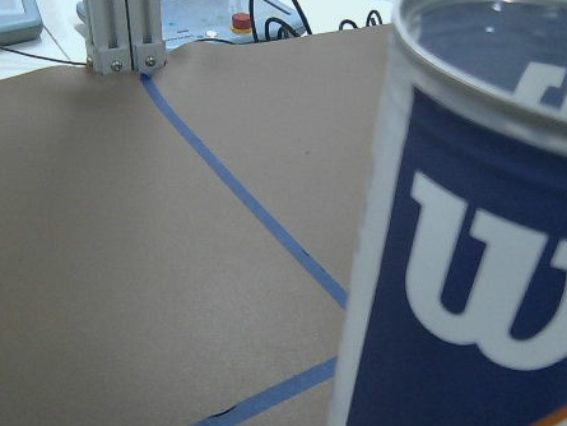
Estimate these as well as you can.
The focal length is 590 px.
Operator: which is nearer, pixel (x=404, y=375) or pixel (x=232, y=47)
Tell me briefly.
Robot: Pixel (x=404, y=375) is in front.
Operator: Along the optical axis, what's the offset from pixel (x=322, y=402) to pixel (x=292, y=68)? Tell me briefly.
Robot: Just about 32.0 centimeters.
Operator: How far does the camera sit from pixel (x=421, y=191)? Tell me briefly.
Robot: 10.5 centimeters or so.
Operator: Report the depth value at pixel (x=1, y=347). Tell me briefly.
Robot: Somewhere near 30.6 centimeters.
